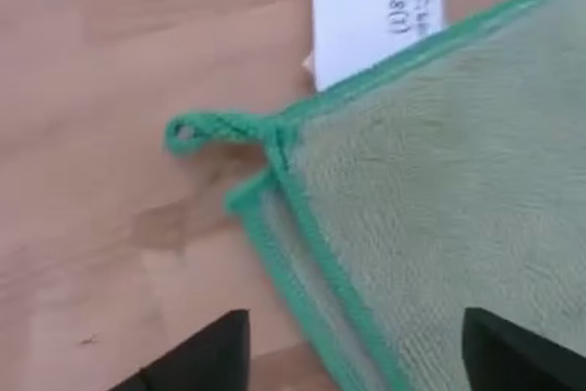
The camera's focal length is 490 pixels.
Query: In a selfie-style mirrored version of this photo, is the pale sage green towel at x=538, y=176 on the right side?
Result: no
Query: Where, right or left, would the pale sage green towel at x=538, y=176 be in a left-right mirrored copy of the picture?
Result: left
